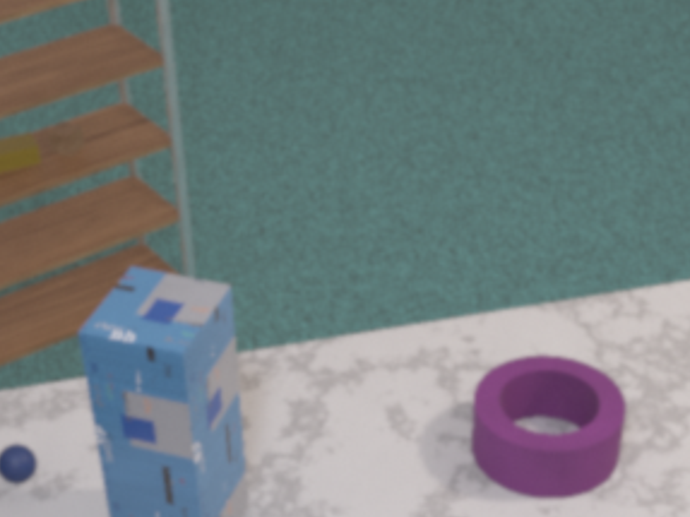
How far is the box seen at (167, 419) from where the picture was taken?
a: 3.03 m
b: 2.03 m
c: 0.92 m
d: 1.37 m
c
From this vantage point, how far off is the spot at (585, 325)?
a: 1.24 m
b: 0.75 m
a
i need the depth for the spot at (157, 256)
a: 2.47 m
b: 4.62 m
a
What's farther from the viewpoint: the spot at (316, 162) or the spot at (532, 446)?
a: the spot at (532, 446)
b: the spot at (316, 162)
b
